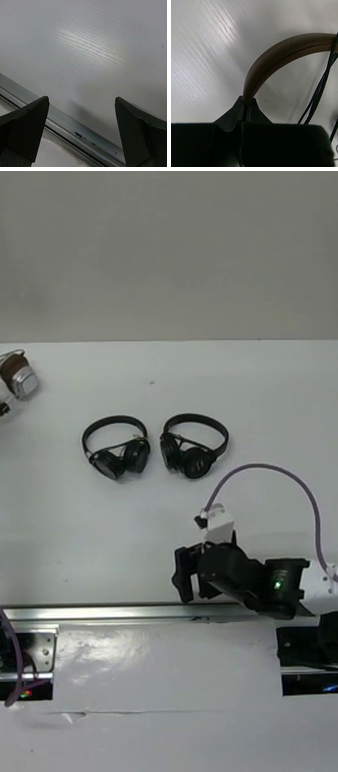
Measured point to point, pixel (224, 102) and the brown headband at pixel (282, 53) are 10.9 centimetres apart.
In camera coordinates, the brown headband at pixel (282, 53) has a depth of 10.4 centimetres.
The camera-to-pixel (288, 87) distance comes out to 18.1 centimetres.
